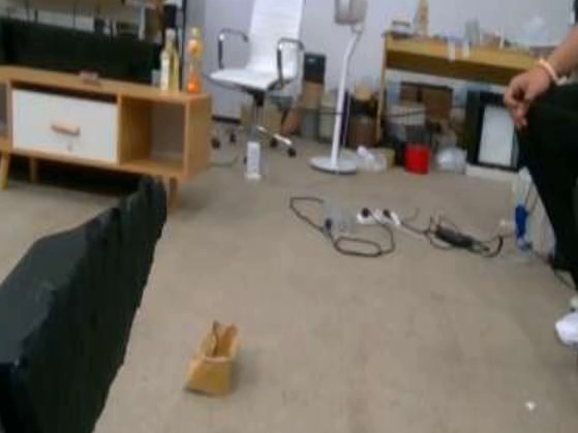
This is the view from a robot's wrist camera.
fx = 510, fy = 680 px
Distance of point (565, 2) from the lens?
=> 4.228 meters.
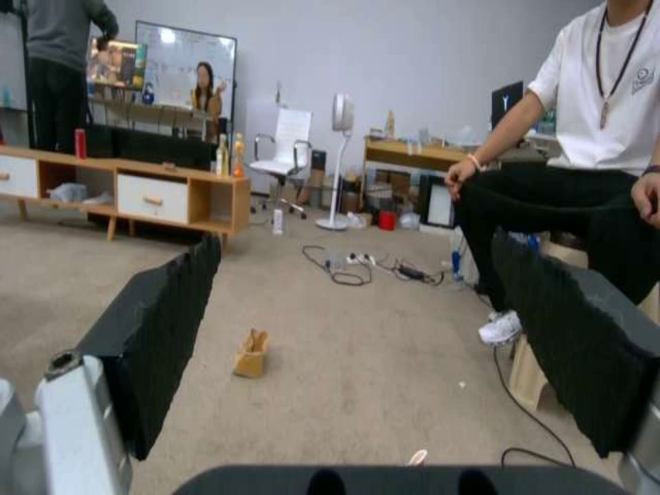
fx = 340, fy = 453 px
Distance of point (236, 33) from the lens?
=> 4.618 meters.
